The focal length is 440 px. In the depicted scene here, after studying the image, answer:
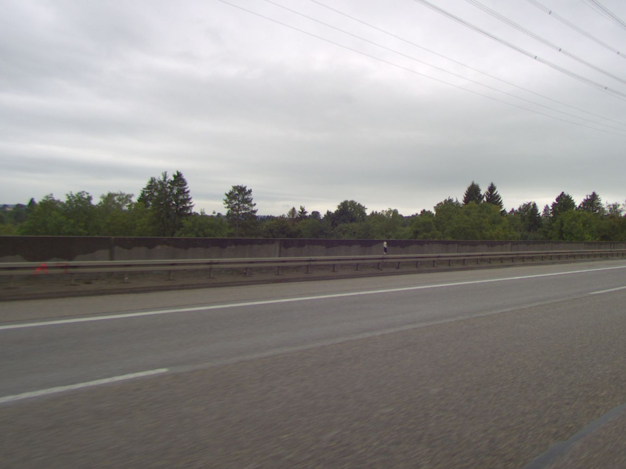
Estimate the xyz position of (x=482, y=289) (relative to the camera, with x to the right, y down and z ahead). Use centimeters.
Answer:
(504, 156, 1262)

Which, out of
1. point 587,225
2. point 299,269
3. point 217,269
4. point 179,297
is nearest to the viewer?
point 179,297

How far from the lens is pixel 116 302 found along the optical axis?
390 inches

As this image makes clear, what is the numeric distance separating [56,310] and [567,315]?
1012 centimetres

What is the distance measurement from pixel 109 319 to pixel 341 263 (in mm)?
12195

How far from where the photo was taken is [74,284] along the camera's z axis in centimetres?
1245

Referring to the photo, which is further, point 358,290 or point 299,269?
point 299,269

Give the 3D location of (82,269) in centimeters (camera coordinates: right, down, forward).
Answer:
(-624, 92, 1234)

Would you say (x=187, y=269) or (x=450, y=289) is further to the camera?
(x=187, y=269)

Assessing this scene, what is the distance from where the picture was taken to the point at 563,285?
1390cm

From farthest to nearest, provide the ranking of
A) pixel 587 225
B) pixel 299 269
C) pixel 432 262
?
pixel 587 225 > pixel 432 262 > pixel 299 269

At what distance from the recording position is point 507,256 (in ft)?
90.6

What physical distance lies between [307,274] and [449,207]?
59214 millimetres

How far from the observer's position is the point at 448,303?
9895mm

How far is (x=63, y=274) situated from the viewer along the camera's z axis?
1313 cm

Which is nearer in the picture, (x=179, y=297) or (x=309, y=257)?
(x=179, y=297)

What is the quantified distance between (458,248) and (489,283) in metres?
10.2

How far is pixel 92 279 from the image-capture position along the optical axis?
43.4ft

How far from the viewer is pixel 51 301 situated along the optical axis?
1046 cm

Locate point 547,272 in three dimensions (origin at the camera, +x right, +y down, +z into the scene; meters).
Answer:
(10.55, 1.63, 18.88)

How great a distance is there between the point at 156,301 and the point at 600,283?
14383 millimetres

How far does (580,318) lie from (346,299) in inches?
196

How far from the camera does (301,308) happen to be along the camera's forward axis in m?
9.26
